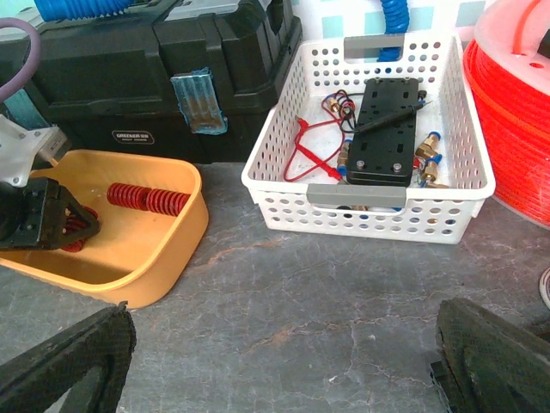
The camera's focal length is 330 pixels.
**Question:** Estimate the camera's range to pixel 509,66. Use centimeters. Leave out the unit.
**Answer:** 27.3

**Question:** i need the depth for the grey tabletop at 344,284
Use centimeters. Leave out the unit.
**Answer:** 30.6

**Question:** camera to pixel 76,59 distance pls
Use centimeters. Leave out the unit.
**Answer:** 36.0

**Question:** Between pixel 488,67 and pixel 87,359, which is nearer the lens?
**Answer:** pixel 87,359

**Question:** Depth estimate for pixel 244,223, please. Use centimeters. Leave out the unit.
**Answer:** 37.7

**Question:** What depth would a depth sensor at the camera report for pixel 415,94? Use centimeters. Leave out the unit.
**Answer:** 42.4

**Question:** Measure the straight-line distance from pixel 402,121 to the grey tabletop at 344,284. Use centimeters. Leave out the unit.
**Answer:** 21.6

